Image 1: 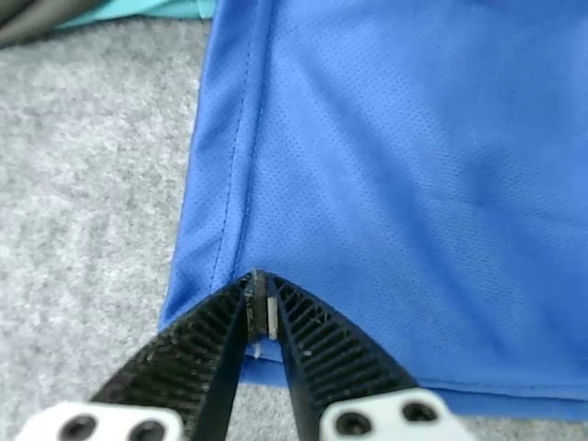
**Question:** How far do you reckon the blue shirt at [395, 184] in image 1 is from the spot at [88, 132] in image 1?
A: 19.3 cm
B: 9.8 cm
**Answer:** B

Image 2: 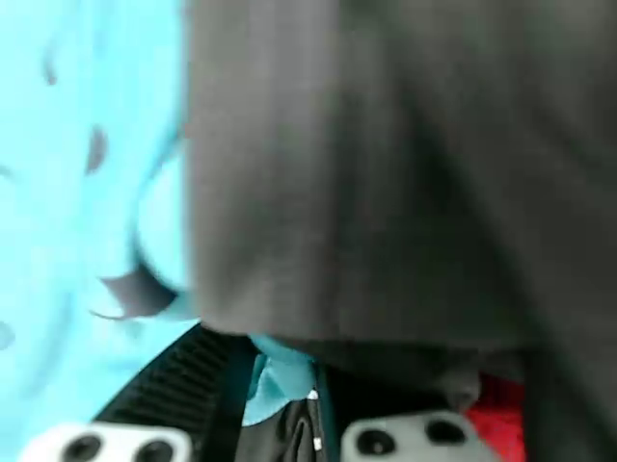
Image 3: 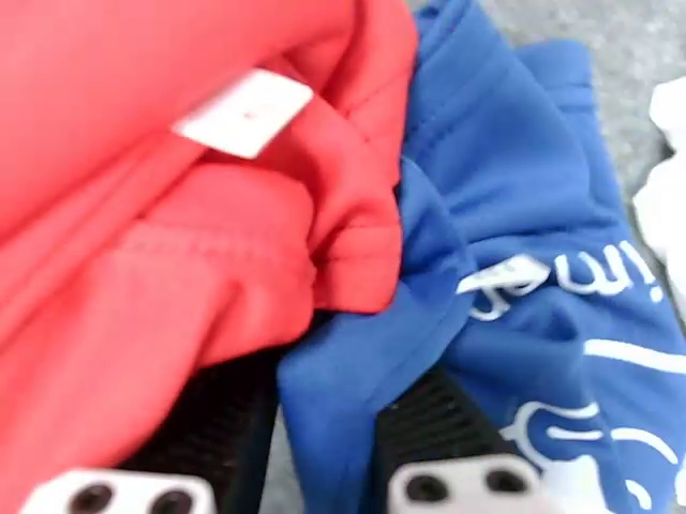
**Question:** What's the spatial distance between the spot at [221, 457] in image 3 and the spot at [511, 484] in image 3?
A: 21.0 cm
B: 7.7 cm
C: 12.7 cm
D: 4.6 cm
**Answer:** D

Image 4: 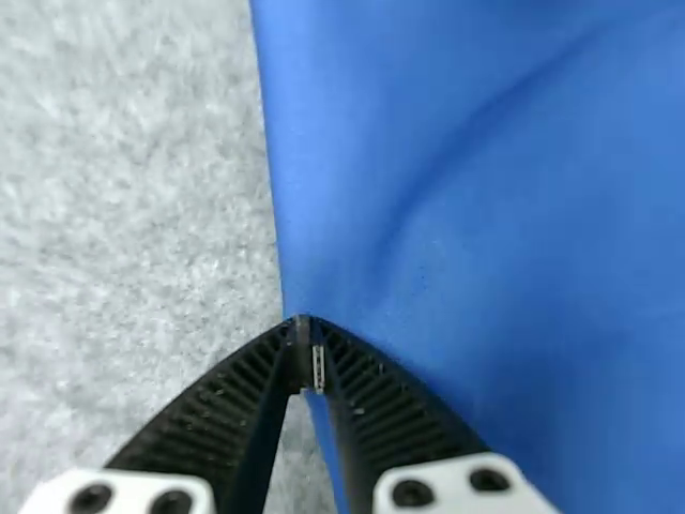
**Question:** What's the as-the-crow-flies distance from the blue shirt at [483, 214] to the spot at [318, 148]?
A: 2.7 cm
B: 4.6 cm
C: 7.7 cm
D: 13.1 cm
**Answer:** B

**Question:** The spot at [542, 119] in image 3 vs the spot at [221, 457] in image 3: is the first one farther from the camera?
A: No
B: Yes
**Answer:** B

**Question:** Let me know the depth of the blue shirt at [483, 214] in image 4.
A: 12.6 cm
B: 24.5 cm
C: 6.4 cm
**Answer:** A

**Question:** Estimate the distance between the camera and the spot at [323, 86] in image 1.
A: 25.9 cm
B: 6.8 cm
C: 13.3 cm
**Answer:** C

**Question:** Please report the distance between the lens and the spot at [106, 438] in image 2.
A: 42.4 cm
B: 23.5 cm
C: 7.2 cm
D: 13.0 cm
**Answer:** C

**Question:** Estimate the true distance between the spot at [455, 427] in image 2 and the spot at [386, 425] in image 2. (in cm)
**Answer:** 1.2 cm

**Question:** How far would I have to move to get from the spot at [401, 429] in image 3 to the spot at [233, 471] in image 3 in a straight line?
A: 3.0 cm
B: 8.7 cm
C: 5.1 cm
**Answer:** A

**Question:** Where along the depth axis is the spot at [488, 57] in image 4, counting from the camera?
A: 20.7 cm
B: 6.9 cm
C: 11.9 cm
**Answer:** C

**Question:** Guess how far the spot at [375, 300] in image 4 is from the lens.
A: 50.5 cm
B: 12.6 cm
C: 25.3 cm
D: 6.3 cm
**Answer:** B

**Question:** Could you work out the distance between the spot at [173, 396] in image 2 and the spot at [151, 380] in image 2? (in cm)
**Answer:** 0.7 cm

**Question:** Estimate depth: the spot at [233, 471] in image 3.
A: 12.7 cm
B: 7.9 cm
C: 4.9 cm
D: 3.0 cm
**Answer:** B

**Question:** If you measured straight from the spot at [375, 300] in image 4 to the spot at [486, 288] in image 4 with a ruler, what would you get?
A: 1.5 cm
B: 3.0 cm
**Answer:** B

